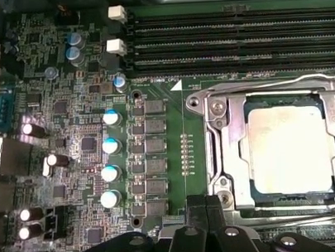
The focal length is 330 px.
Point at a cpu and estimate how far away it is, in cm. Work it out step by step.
Pixel: (289, 149)
Edges: (290, 105), (293, 193)
Size in pixels = √((293 - 290)² + (193 - 105)²) = 88 px
Physical size ≈ 4.4 cm
Depth = focal length · physical size / size in pixels = 330 · 4.4 / 88 = 16.5 cm
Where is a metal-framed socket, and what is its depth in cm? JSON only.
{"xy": [221, 127], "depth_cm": 17.4}
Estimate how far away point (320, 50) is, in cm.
18.7
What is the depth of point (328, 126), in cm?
17.0
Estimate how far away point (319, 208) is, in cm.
16.1
